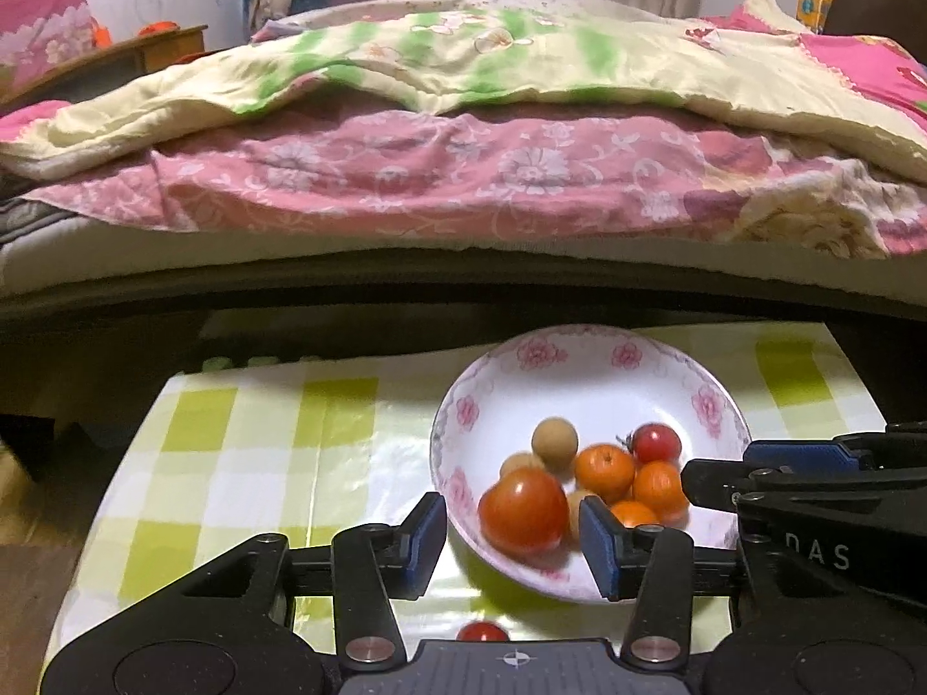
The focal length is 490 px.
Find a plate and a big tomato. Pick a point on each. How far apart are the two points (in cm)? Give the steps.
Plate: pixel (711, 379), depth: about 28.3 cm
Big tomato: pixel (522, 508), depth: about 21.2 cm
Gap across the image: about 13.2 cm
Depth gap = 28.3 - 21.2 = 7.1 cm
Total distance = sqrt(gap across the image^2 + depth gap^2) = sqrt(13.2^2 + 7.1^2) = 15.0 cm
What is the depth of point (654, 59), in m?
0.31
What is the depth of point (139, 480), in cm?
25.5
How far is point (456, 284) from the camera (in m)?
0.33
